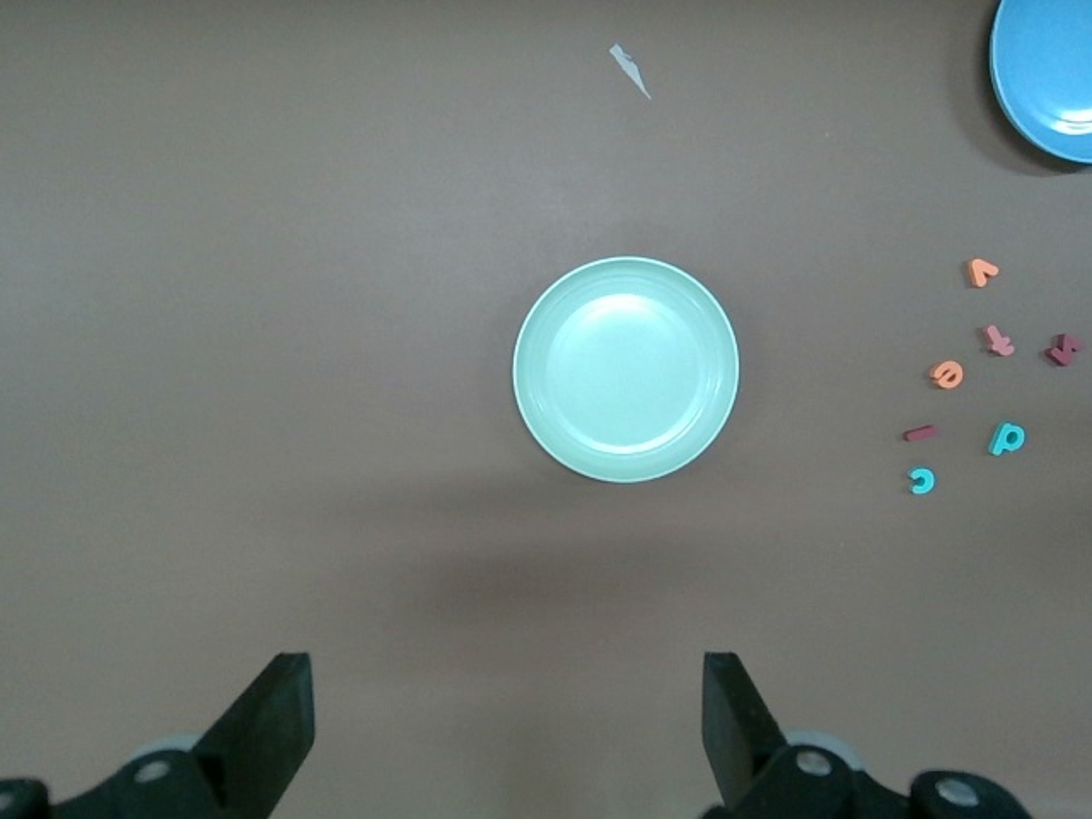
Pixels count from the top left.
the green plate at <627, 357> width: 19.6 centimeters
